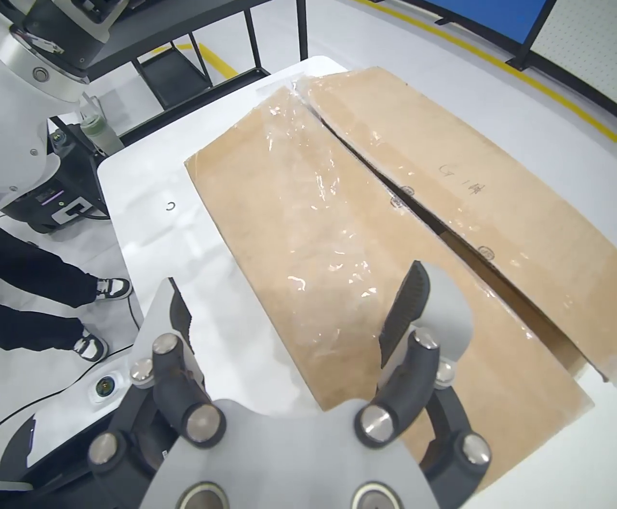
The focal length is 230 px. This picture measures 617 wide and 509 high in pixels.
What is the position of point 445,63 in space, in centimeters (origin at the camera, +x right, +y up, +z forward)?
(99.8, 137.5, 149.5)

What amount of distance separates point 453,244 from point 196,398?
0.518ft

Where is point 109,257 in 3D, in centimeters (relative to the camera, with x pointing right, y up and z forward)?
(-96.5, 0.5, 113.1)

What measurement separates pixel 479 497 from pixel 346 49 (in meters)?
2.28

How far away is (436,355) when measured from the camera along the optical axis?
0.236 feet

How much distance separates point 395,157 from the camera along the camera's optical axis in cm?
17.8

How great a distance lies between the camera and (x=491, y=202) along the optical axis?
159 mm

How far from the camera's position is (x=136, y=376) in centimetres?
7.7

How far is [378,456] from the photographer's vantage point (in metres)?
0.05

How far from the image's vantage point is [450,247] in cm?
14.6

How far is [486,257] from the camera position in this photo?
0.14 metres

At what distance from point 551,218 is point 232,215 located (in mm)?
235

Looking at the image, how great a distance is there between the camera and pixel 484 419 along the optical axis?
10.9cm

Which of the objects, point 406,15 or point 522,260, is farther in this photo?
point 406,15

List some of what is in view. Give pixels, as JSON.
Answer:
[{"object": "small metal ring", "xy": [170, 206]}]

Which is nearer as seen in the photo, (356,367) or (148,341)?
(148,341)

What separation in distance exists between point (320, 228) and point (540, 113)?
203.0 centimetres

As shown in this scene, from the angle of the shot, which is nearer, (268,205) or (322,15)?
(268,205)
